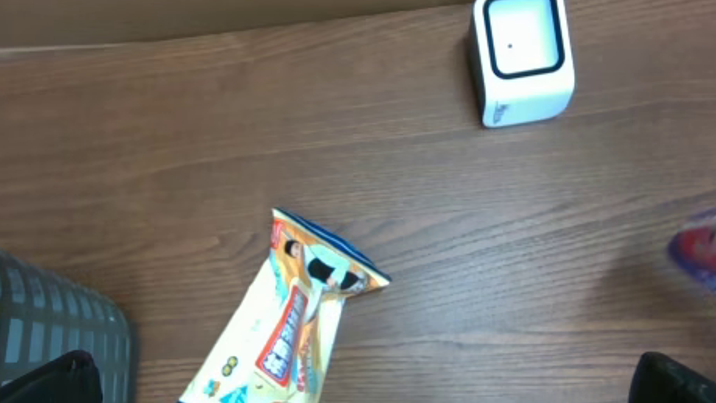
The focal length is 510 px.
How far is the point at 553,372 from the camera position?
1.567ft

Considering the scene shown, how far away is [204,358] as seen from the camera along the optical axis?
0.51 meters

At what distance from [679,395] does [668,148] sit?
54.2cm

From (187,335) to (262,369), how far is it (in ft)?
0.33

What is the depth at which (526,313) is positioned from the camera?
49.6 cm

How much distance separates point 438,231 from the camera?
1.727ft

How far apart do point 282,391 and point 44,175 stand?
0.38 m

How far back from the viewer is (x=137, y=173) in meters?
0.57

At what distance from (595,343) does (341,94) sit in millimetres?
371

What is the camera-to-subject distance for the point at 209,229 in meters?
0.55

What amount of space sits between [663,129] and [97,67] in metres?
0.66

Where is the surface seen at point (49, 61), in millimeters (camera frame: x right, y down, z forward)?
(-390, -177, 630)

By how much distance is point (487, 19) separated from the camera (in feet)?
1.63

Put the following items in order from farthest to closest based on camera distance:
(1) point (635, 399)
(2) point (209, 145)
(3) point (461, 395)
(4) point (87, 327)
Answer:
(2) point (209, 145) → (3) point (461, 395) → (4) point (87, 327) → (1) point (635, 399)

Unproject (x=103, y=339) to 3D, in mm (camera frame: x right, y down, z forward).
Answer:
(-217, 118, 426)

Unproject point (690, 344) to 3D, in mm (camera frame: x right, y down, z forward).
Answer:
(314, 135, 475)

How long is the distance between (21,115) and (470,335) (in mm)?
584

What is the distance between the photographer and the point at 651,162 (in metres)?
0.53

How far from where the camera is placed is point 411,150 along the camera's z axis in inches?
21.85

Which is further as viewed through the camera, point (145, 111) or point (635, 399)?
point (145, 111)

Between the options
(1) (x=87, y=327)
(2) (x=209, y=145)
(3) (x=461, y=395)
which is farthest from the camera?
(2) (x=209, y=145)

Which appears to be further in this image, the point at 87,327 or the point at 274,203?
the point at 274,203
